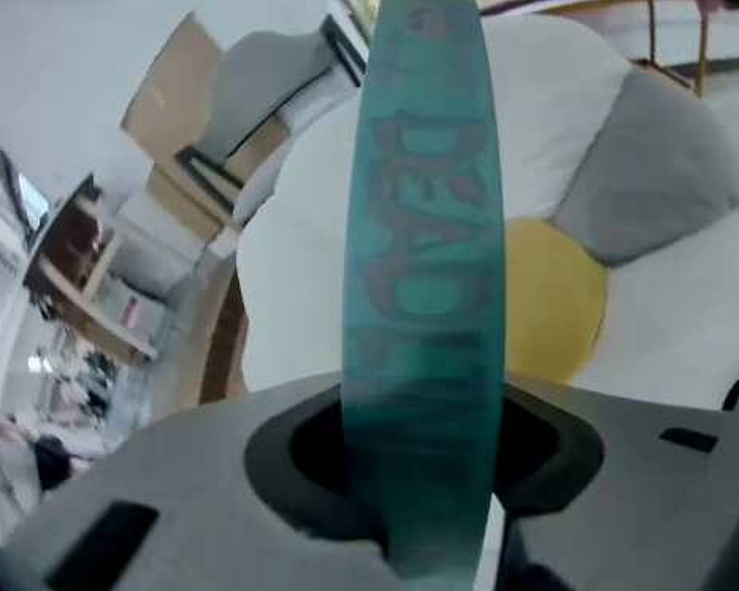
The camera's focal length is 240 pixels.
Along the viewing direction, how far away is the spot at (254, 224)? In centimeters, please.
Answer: About 45.8 cm from the camera.
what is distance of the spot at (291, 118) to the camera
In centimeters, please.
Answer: About 74.8 cm from the camera.
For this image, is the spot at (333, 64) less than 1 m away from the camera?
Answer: yes
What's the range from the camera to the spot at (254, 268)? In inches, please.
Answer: It's 18.1 in away.
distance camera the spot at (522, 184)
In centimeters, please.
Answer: Depth: 33.4 cm.
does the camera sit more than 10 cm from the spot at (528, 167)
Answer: yes
